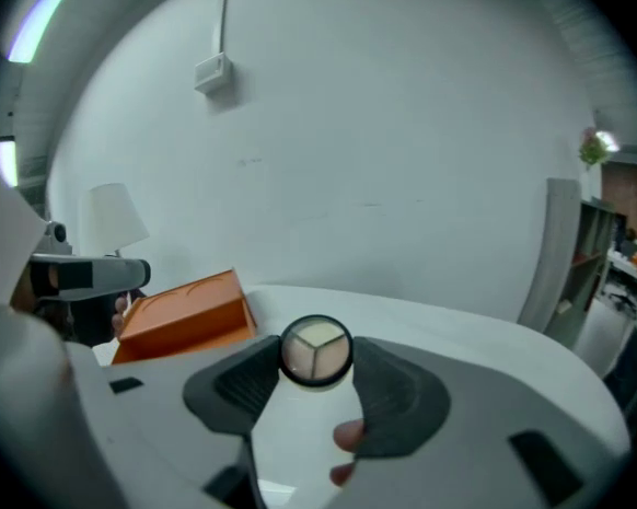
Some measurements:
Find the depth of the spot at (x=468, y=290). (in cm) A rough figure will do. 39 centimetres
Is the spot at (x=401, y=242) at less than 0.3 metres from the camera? no
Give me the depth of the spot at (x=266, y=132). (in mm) 312 millimetres
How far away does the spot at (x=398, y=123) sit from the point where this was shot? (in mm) 282 millimetres
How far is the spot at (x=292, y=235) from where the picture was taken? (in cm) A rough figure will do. 39 centimetres
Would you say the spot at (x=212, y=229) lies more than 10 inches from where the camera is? yes
